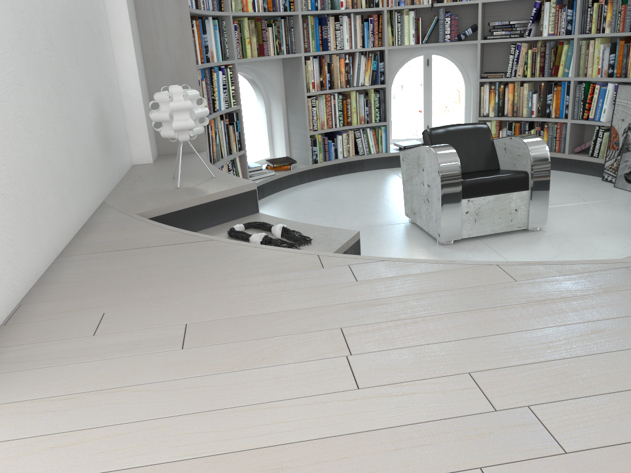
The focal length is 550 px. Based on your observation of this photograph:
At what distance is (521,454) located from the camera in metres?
0.95

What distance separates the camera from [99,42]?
3.06 m

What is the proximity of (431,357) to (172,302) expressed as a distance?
778 mm

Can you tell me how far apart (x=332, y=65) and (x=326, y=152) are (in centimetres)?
88

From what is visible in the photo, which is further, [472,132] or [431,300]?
[472,132]

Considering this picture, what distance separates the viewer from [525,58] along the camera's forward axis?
5375 millimetres

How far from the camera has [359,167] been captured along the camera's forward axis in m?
5.92

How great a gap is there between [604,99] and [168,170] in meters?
3.93

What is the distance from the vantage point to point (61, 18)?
242 cm

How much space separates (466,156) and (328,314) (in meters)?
2.92

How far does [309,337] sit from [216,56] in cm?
355

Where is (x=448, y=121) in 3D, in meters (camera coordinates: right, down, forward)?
(7.70, -5.69, 31.52)

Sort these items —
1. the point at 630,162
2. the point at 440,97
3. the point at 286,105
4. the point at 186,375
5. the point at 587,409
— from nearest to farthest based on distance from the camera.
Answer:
the point at 587,409 → the point at 186,375 → the point at 630,162 → the point at 286,105 → the point at 440,97

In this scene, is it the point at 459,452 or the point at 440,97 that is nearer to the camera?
the point at 459,452

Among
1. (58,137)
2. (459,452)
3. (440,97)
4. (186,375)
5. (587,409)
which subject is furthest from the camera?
(440,97)

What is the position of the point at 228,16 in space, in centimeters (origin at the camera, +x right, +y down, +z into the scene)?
(-71, -168, 451)

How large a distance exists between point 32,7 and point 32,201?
2.57 feet

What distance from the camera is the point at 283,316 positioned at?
1483mm

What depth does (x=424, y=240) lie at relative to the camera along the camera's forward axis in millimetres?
3864

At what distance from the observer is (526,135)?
384 cm

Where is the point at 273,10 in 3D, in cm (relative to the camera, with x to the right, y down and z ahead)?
(-38, -193, 502)

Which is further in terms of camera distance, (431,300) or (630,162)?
(630,162)

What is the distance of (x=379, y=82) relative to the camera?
5754mm
